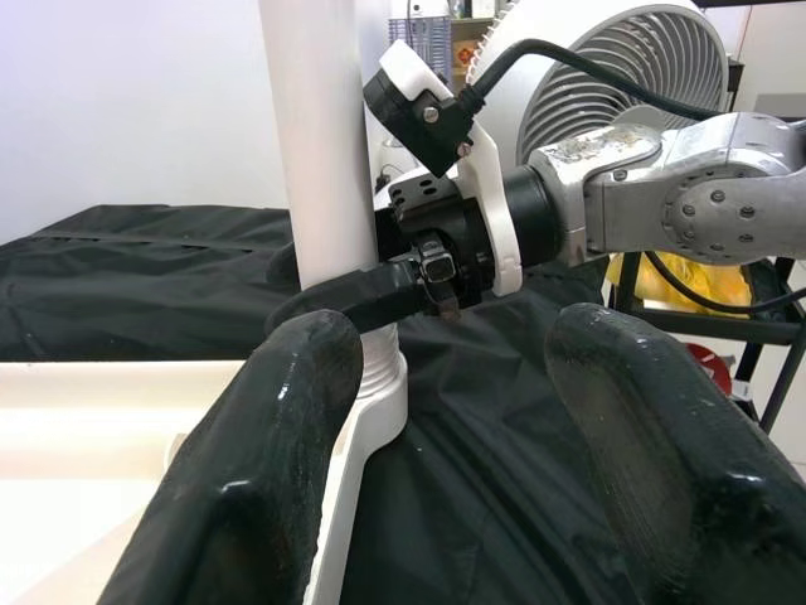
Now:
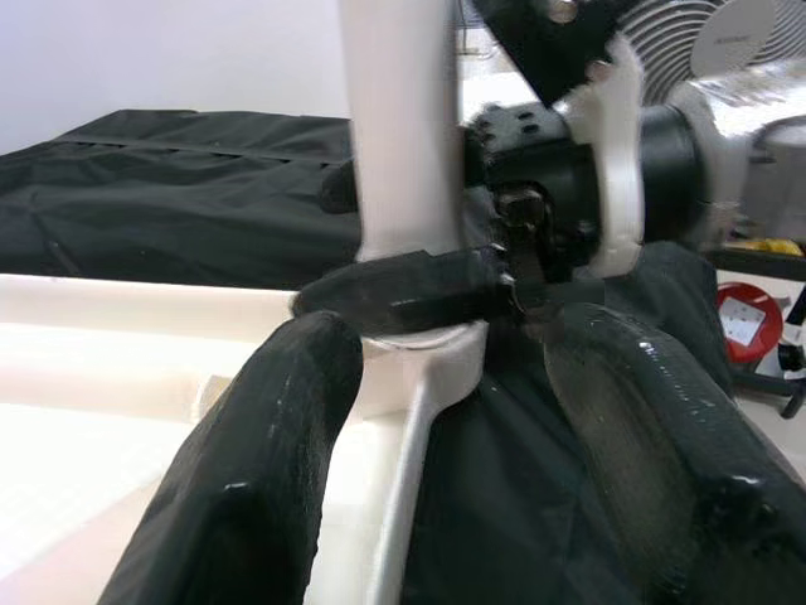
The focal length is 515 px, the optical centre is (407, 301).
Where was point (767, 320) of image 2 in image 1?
[716, 377]
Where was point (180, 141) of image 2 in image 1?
[152, 234]
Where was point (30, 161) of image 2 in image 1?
[9, 257]
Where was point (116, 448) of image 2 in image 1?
[81, 522]
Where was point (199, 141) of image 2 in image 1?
[169, 234]
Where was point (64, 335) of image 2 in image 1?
[37, 420]
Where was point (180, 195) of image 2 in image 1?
[150, 287]
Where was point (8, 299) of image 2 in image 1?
out of view
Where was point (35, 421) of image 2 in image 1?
[4, 502]
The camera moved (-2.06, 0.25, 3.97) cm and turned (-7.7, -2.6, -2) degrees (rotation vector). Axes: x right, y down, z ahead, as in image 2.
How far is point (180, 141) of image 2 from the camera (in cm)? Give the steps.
Match in image 1: (152, 234)
Lens distortion: small
With the camera's turn undone = (152, 234) rotated by (7.7, 2.6, 2) degrees = (178, 156)
Parallax in y = 156 - 141 = 15 px
Pixels from centre = 156 - 301 = -145 px
Depth = (focal length * move down - pixels from centre * move ahead) / parallax = (515 * 0.25 - (-145) * 3.97) / 15 = (128.75 - (-575.65)) / 15 = 704.4 / 15 = 47.0 cm
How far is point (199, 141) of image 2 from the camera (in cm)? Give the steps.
Match in image 1: (169, 234)
Lens distortion: small
With the camera's turn undone = (169, 234) rotated by (7.7, 2.6, 2) degrees = (194, 156)
Parallax in y = 156 - 141 = 15 px
Pixels from centre = 156 - 301 = -145 px
Depth = (focal length * move down - pixels from centre * move ahead) / parallax = (515 * 0.25 - (-145) * 3.97) / 15 = (128.75 - (-575.65)) / 15 = 704.4 / 15 = 47.0 cm
